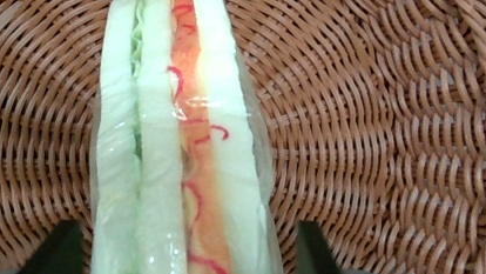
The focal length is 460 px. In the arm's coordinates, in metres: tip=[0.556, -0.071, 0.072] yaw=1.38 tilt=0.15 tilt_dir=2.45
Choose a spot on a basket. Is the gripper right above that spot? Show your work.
Basket: pixel (399, 2)
Spot straight below the gripper: (192, 236)
Error right in the picture ~ 0.093 m
Error up in the picture ~ 0.089 m
Picture right, in the arm's axes = (cos(yaw), sin(yaw)) = (cos(1.38), sin(1.38)) = (0.190, 0.982)
Picture up, in the arm's axes = (-sin(yaw), cos(yaw)) = (-0.982, 0.190)
Move = error right * picture right + error up * picture up = 0.093 * (0.190, 0.982) + 0.089 * (-0.982, 0.190) = (-0.070, 0.108) m
New position = tip + move = (0.556, -0.071) + (-0.070, 0.108) = (0.486, 0.037) m
Distance to move = sqrt((-0.070)**2 + 0.108**2) = 0.129 m
Lined up (within 0.02 m)? 0.129 >= 0.02, so no
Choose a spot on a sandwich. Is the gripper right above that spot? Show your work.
Sandwich: pixel (182, 179)
Spot straight below the gripper: (192, 236)
Error right in the picture ~ -0.003 m
Error up in the picture ~ 0.029 m
Picture right, in the arm's axes = (cos(yaw), sin(yaw)) = (cos(1.38), sin(1.38)) = (0.190, 0.982)
Picture up, in the arm's axes = (-sin(yaw), cos(yaw)) = (-0.982, 0.190)
Move = error right * picture right + error up * picture up = -0.003 * (0.190, 0.982) + 0.029 * (-0.982, 0.190) = (-0.029, 0.003) m
New position = tip + move = (0.556, -0.071) + (-0.029, 0.003) = (0.527, -0.068) m
Distance to move = sqrt((-0.029)**2 + 0.003**2) = 0.029 m
Lined up (within 0.02 m)? 0.029 >= 0.02, so no
